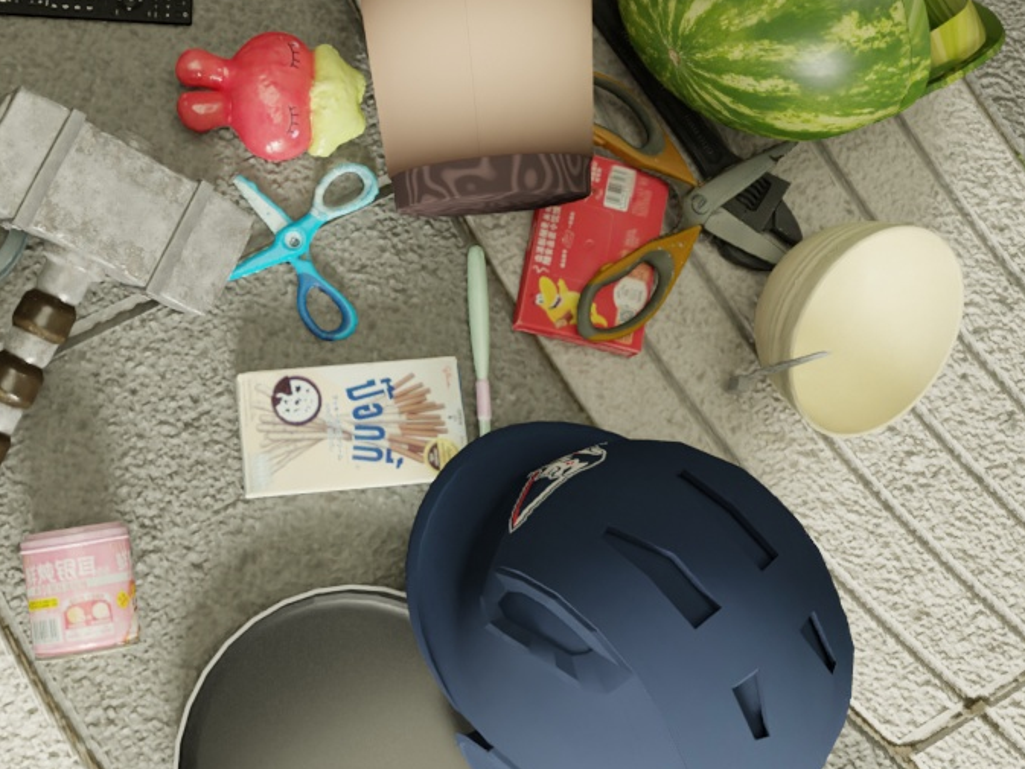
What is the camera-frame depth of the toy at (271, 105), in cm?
95.7
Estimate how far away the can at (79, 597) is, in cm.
86.4
